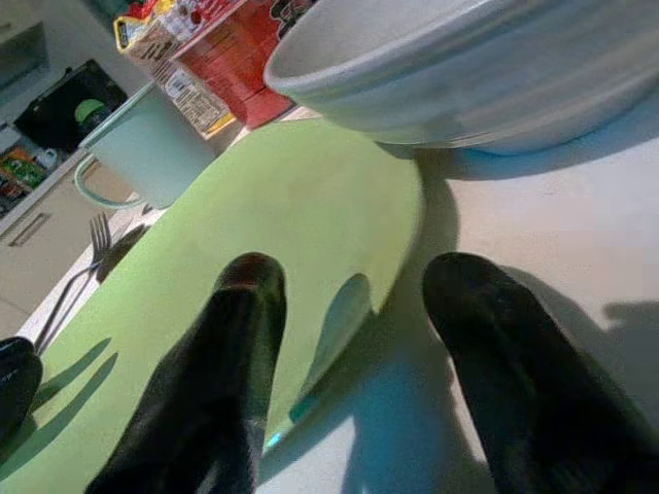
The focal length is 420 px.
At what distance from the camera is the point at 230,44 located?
0.992ft

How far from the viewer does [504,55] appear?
77mm

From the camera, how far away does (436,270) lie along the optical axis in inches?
3.82

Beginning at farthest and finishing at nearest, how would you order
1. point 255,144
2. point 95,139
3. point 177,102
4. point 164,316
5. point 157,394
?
point 177,102 → point 95,139 → point 255,144 → point 164,316 → point 157,394

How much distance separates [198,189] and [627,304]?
0.840ft

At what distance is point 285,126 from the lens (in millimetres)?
254

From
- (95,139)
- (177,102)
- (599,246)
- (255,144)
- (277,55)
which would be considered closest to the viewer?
(599,246)

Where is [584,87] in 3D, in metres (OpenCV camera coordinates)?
(0.054, -0.032, 0.087)

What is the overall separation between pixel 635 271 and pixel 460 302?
0.042 meters

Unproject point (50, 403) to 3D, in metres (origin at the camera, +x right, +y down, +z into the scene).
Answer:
(-0.136, 0.079, 0.199)

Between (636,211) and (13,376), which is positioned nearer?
(636,211)

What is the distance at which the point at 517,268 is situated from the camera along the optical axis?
10.9 centimetres

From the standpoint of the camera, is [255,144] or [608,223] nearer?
[608,223]

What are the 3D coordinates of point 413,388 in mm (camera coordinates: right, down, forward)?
(21, 37, 104)

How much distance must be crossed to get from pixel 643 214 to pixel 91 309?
0.904 feet

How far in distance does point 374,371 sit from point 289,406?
0.99 inches

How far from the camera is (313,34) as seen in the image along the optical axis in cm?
17.4

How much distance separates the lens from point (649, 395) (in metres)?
0.074

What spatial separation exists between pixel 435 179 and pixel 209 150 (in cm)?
26.2

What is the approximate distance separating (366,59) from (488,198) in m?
0.069

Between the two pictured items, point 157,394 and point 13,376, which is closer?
point 157,394

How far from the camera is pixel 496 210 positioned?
0.127 m

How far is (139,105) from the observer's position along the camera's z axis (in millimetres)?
320
